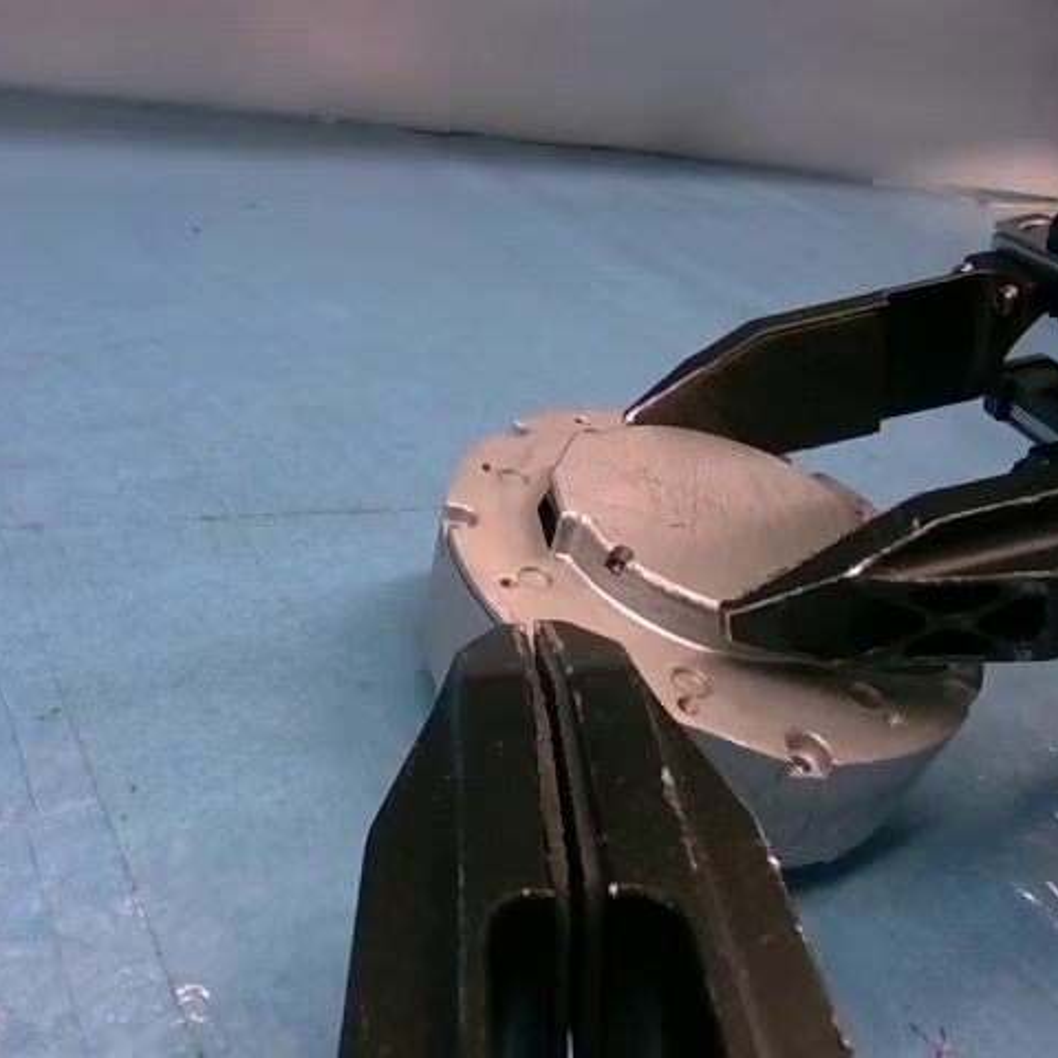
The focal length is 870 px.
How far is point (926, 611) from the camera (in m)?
0.118
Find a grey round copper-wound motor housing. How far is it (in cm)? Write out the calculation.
Position in the image: (598, 523)
Edges: (450, 486), (944, 744)
Span in the image = sqrt((944 - 450)^2 + (744 - 486)^2) = 557 px
Physical span: about 8.4 cm
Distance from the camera = focal length * physical span / span in the image = 870 * 8.4 / 557 = 13.1 cm
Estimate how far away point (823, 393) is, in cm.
16.7
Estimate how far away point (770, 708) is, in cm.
12.2
